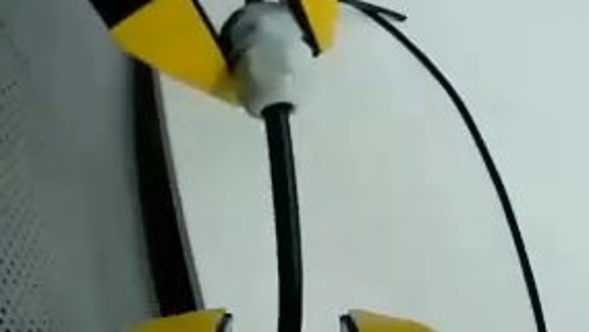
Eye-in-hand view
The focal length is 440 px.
1. Determine whether the gland is narrower than 3.6 centimeters. Return a boolean.
True
2. Depth of the gland from the viewer? Answer in a sentence.
It's roughly 11.4 centimeters from the lens.
